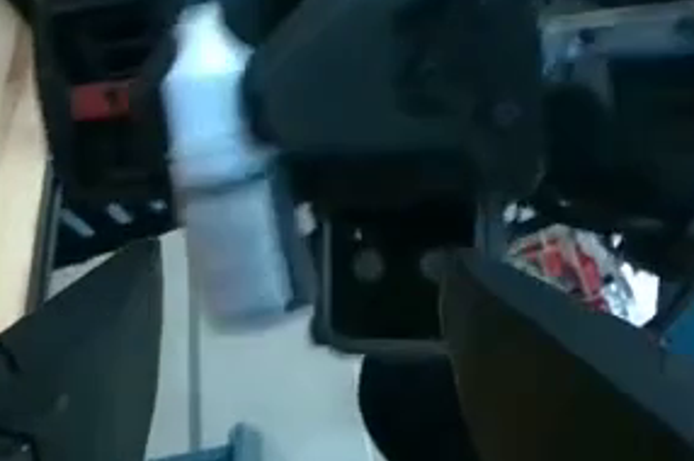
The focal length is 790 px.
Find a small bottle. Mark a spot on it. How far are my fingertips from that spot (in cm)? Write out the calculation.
Where the fingertips would meet: at (305, 276), depth ≈ 11.0 cm
Small bottle: at (234, 214), depth ≈ 11.8 cm
Forward = object depth − fingertip depth = 11.8 − 11.0 = 0.8 cm
Right of the fingertips ≈ -1.0 cm
Down from the fingertips ≈ -0.8 cm
Straight-line distance = √(forward² + right² + down²) = √(0.8² + (-1.0)² + (-0.8)²) = 1.5 cm
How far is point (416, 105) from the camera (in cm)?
15.1
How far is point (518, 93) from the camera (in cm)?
15.7
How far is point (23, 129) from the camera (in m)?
0.553
